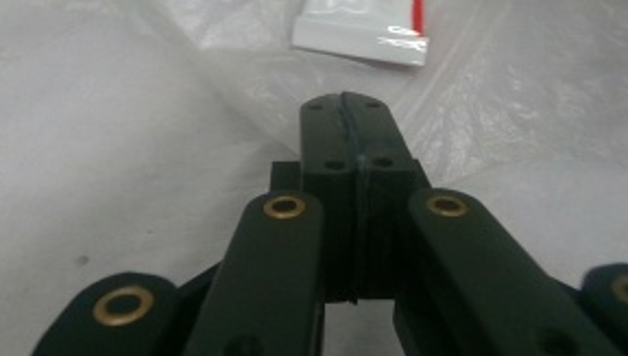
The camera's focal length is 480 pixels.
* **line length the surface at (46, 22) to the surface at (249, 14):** 0.051 metres.
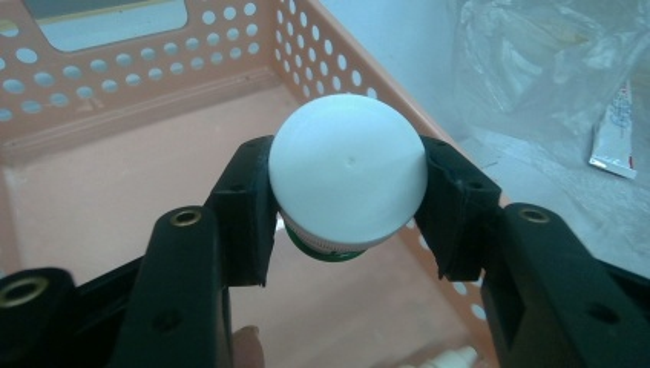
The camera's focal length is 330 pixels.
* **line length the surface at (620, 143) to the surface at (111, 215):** 0.383 metres.
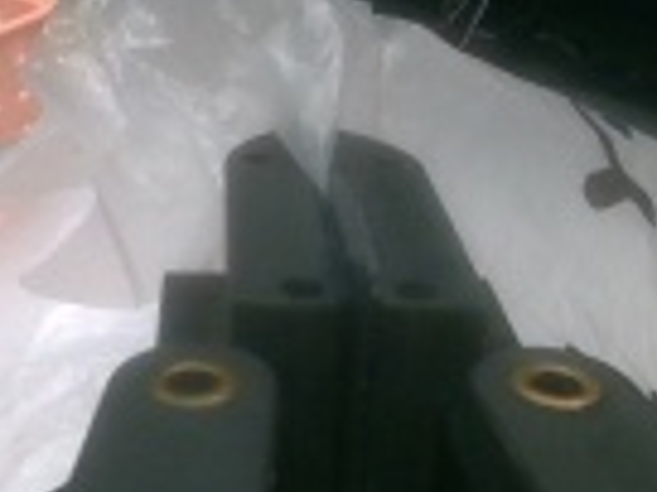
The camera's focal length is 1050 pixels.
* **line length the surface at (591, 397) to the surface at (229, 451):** 0.025 metres.
